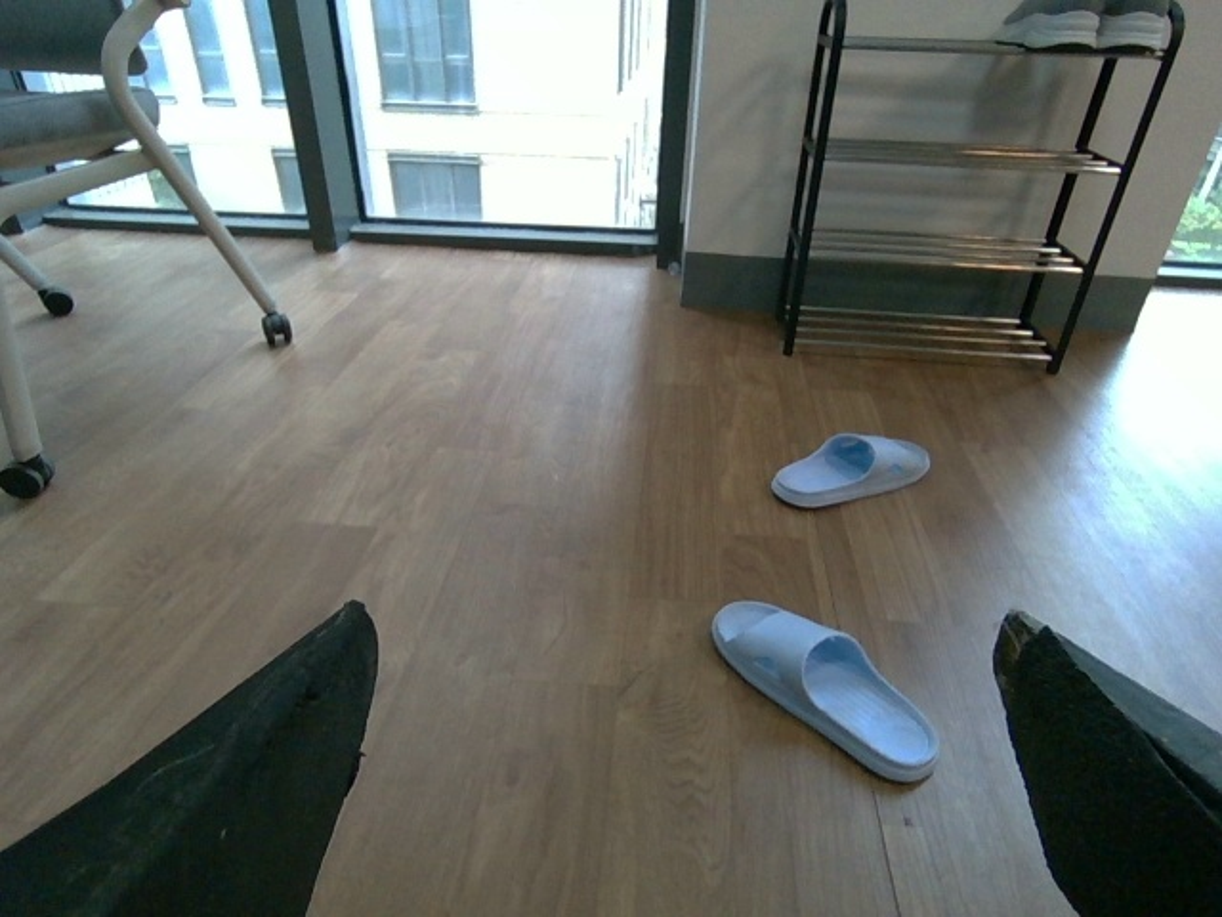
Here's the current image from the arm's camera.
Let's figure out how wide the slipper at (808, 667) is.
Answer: approx. 3.4 inches
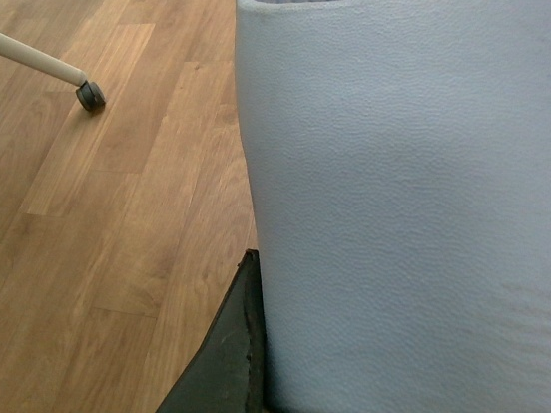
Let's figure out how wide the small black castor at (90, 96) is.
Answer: approx. 1.9 inches
